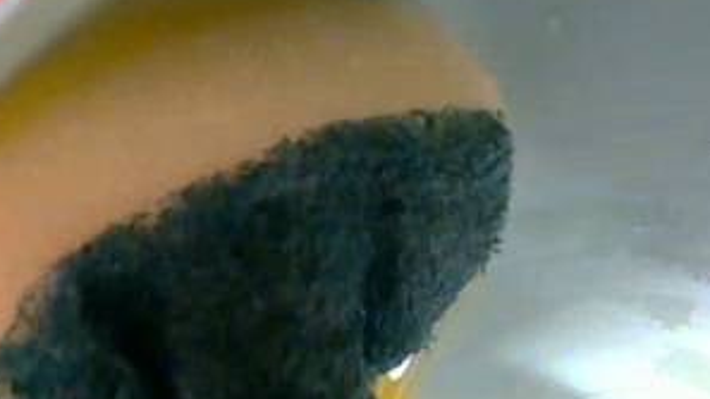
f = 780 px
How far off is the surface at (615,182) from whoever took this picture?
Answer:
0.086 m, roughly.
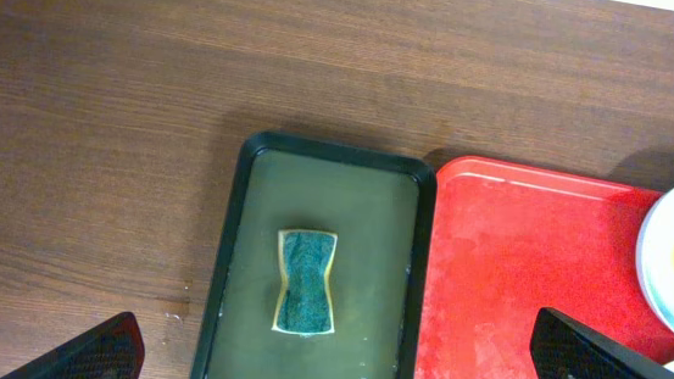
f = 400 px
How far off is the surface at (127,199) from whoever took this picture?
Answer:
0.390 m, roughly.
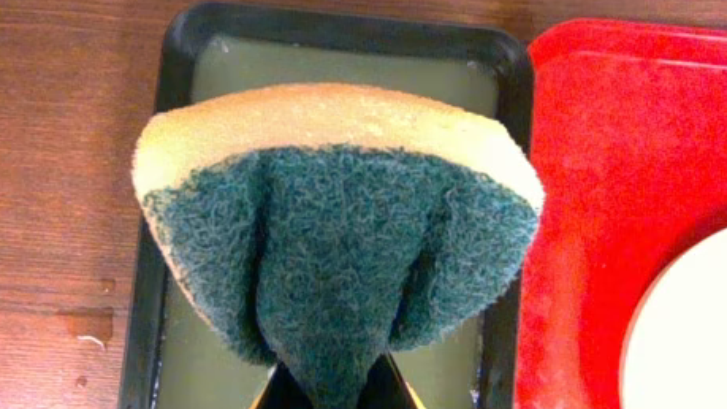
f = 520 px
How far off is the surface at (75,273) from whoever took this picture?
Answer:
0.283 m, roughly.
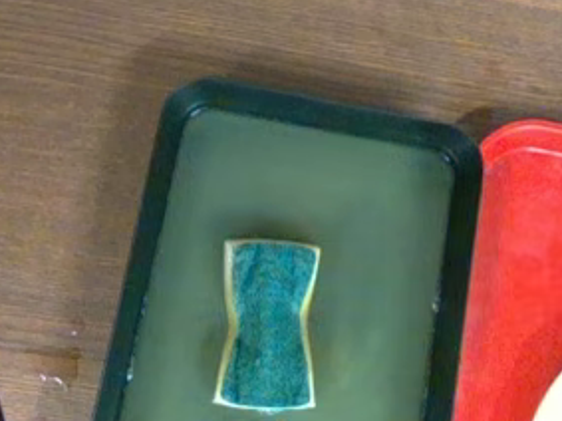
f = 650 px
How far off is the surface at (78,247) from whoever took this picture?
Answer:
0.398 m, roughly.
